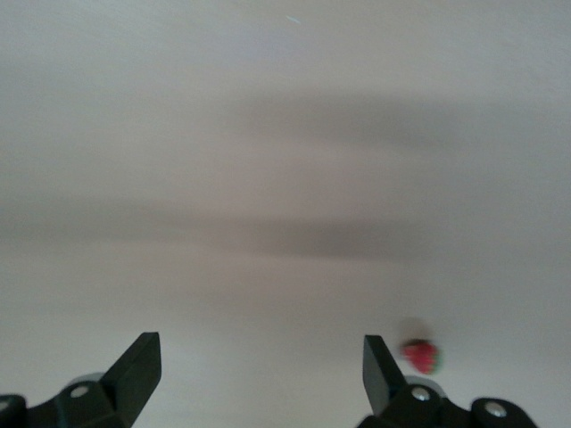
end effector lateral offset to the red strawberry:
Right: 14.4 centimeters.
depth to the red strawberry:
33.7 centimeters.
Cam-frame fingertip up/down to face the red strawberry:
Down.
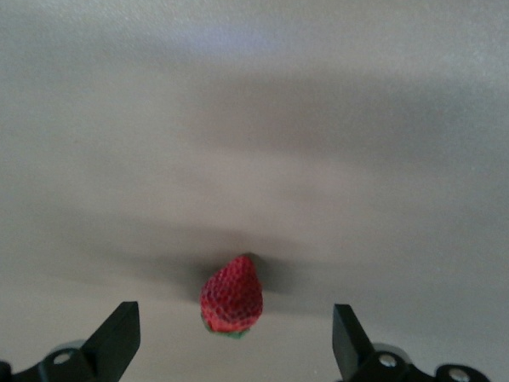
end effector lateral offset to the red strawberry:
Left: 0.3 centimeters.
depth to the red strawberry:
15.6 centimeters.
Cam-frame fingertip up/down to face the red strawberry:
Up.
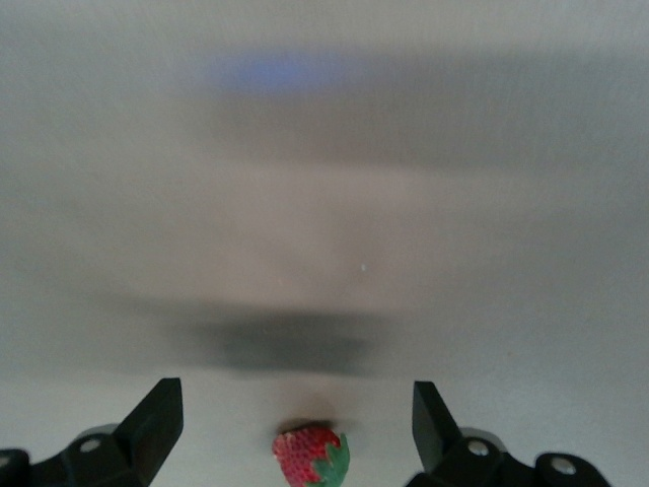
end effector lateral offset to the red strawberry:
Right: 0.4 centimeters.
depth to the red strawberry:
17.8 centimeters.
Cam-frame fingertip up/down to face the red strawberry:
Down.
